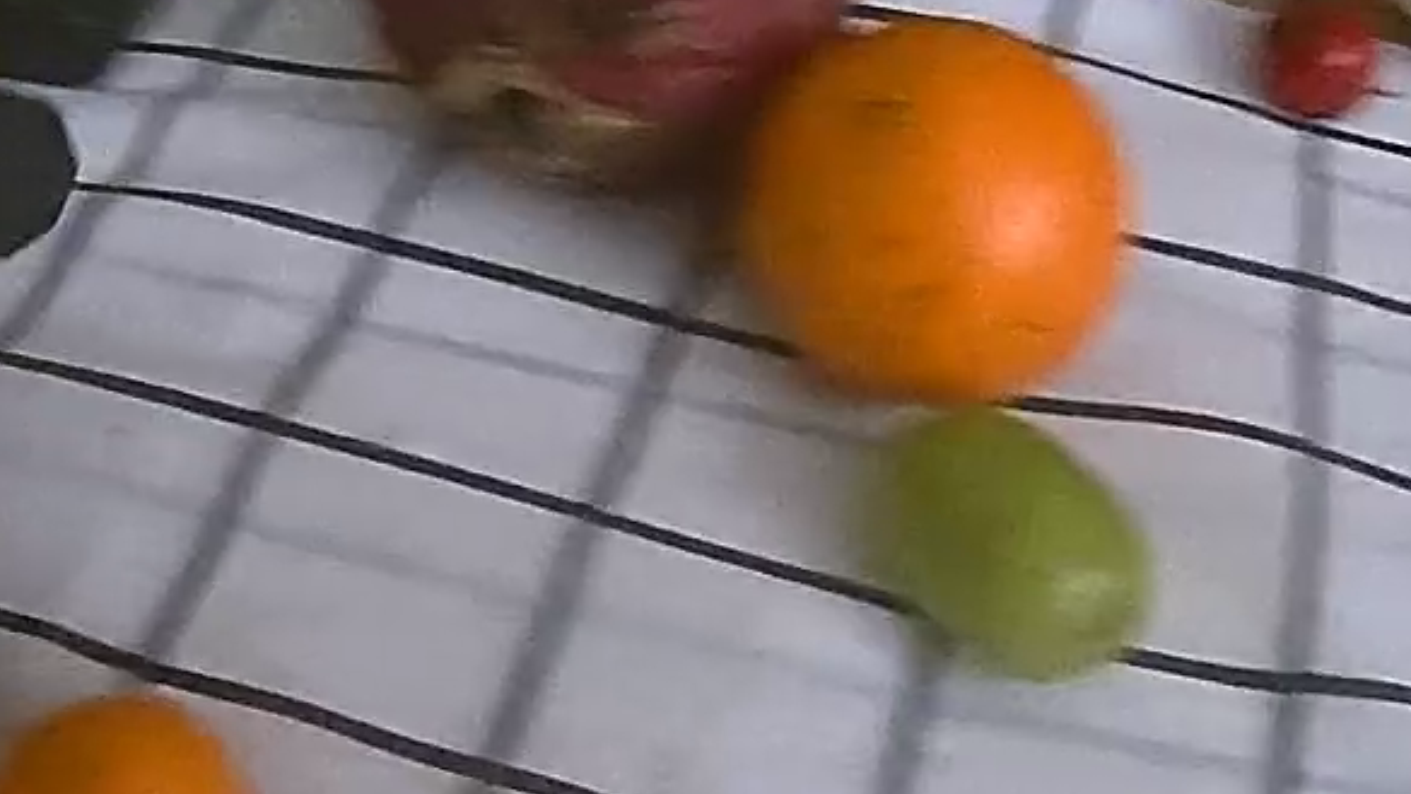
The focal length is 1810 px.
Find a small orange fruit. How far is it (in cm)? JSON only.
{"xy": [937, 194], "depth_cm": 22.2}
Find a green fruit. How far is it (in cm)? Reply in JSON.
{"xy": [992, 532], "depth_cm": 21.3}
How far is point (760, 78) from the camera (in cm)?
24.6
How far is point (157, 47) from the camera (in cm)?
31.1
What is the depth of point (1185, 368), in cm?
25.3
